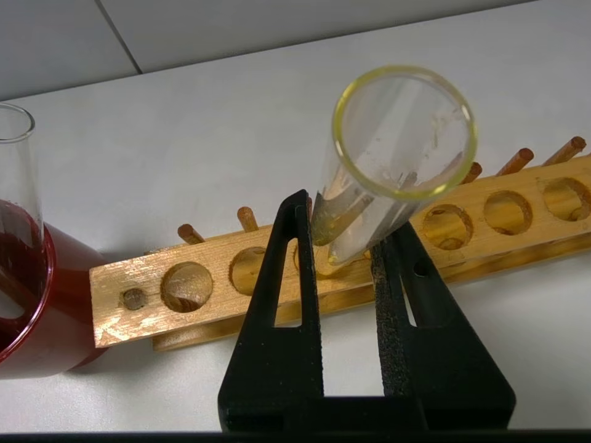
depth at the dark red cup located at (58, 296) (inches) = 7.1
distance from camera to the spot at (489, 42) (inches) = 12.7
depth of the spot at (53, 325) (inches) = 7.1
